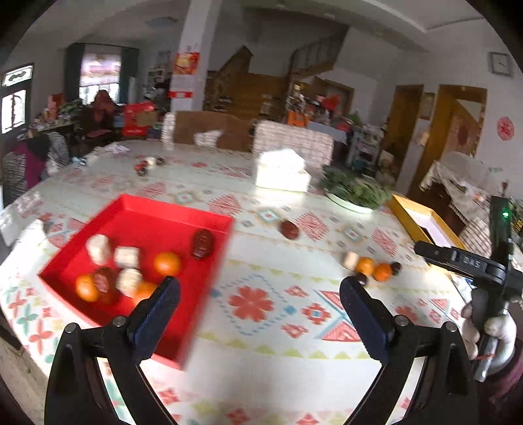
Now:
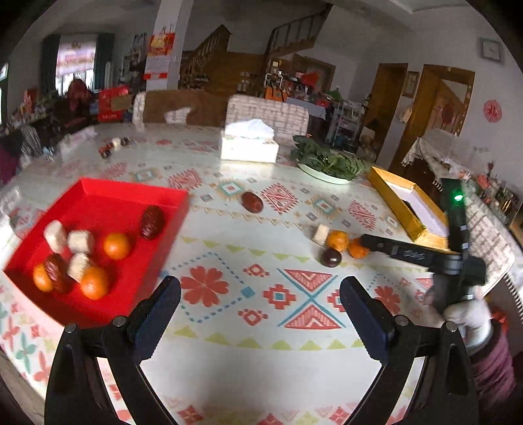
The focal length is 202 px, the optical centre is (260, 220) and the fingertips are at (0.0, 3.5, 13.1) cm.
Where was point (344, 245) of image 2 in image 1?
[370, 270]
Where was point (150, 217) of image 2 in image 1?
[203, 240]
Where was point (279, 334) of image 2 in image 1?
[317, 345]
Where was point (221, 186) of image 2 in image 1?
[259, 213]
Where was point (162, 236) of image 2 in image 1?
[213, 258]
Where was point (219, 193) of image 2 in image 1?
[258, 220]
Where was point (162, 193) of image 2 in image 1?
[209, 217]
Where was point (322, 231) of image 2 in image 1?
[351, 257]
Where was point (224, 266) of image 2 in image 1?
[268, 286]
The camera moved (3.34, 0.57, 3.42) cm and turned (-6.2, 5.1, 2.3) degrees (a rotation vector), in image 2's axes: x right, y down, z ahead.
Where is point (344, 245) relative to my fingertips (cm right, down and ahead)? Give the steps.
Match in image 1: (370, 270)
Lens distortion: too large to triangulate
Depth by eye ≈ 26.7 cm
Right of the camera ≈ 11.9 cm
Down from the camera ≈ 3.6 cm
Offset = (right, down, depth) − fingertips = (11.9, 3.6, 26.7) − (0.0, 3.5, 13.1) = (11.9, 0.1, 13.6) cm
Between the fingers? no
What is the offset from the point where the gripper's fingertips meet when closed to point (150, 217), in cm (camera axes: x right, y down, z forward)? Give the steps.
Match in image 1: (203, 240)
Lens distortion: too large to triangulate
Depth by eye ≈ 22.9 cm
Right of the camera ≈ -14.1 cm
Down from the camera ≈ -0.4 cm
Offset = (right, down, depth) − fingertips = (-14.1, -0.4, 22.9) − (0.0, 3.5, 13.1) = (-14.1, -3.9, 9.8) cm
Between the fingers? no
